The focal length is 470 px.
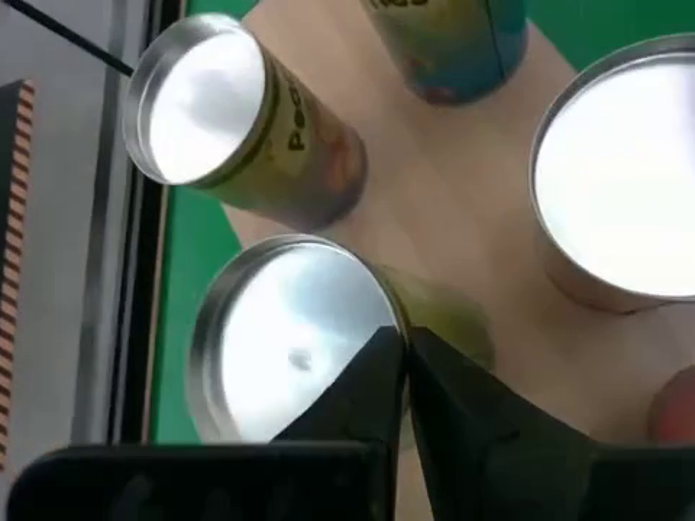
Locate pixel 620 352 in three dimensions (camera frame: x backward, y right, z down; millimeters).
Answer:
(-194, 116, 39)

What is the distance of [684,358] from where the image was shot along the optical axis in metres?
0.18

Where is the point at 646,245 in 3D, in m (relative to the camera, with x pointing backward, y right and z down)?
(-0.112, 0.073, -0.004)

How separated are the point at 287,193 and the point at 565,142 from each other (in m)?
0.12

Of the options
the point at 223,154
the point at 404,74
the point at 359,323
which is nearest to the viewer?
the point at 359,323

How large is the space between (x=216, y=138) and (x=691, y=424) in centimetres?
18.1

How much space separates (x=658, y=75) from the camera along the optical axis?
117mm

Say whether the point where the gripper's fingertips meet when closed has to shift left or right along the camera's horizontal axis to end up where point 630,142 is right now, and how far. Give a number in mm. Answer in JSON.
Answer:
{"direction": "right", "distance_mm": 59}

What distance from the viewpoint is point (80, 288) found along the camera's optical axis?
1619 millimetres

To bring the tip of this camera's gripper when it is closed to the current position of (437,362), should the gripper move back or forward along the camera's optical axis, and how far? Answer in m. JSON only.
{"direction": "back", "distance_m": 0.026}

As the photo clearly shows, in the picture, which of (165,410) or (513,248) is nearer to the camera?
(513,248)

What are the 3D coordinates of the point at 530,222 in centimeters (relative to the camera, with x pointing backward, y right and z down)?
(-21.6, 8.5, -1.8)

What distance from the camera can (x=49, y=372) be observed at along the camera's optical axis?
5.308ft

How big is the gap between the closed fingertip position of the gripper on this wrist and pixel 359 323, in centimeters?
1.6

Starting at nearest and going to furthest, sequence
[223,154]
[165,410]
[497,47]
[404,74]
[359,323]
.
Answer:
[359,323]
[223,154]
[497,47]
[404,74]
[165,410]

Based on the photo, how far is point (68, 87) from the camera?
1.79 meters

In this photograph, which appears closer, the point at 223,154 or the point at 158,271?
the point at 223,154

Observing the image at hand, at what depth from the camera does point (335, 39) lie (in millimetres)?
272

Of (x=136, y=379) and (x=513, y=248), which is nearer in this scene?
(x=513, y=248)

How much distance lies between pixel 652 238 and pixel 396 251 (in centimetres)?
13.9

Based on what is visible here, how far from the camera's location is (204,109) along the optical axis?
0.17m

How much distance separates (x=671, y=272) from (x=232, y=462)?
0.11 meters

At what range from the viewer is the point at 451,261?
0.23 meters

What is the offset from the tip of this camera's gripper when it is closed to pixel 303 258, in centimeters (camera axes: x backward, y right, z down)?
(-2.2, -2.6, -2.1)

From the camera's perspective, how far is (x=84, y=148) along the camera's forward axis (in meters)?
1.71

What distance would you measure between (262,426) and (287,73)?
0.13 m

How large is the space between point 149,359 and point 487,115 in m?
0.29
